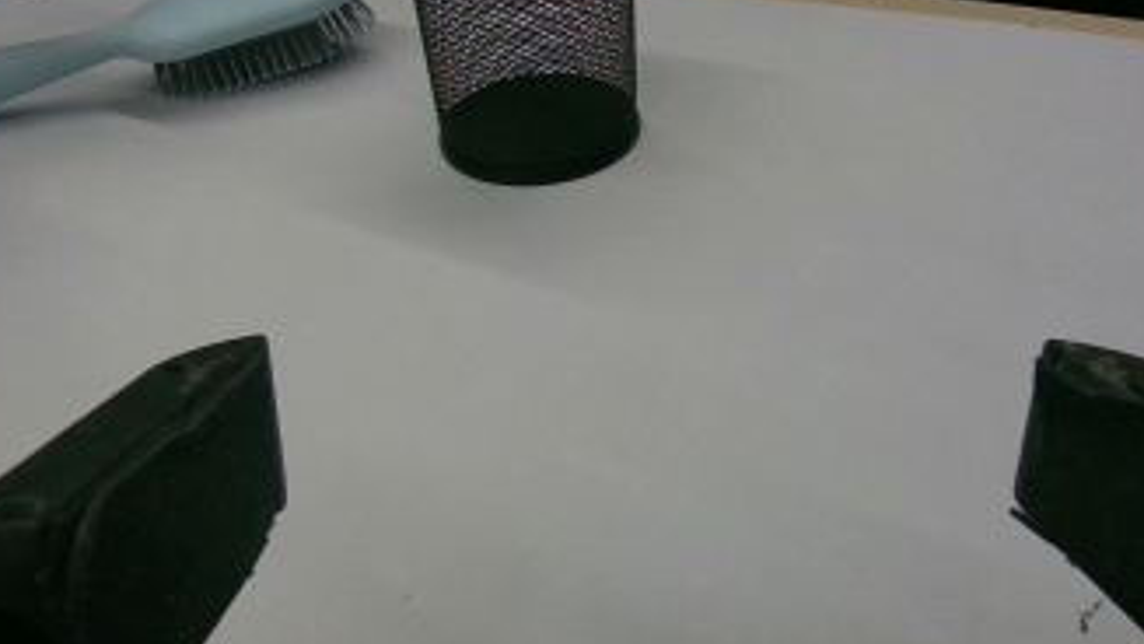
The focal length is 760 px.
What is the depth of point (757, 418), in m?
0.199
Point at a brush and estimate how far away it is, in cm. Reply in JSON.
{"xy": [169, 26], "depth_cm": 34.3}
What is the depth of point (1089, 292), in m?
0.224
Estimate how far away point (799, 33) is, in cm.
37.3
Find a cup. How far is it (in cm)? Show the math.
Position in the image: (530, 43)
Opposite edges: (426, 42), (636, 34)
Size in pixels = √((636 − 426)² + (42 − 34)²) = 210 px
Actual size ≈ 7.5 cm
Depth = focal length × actual size ÷ size in pixels = 760 × 7.5 ÷ 210 = 27.1 cm
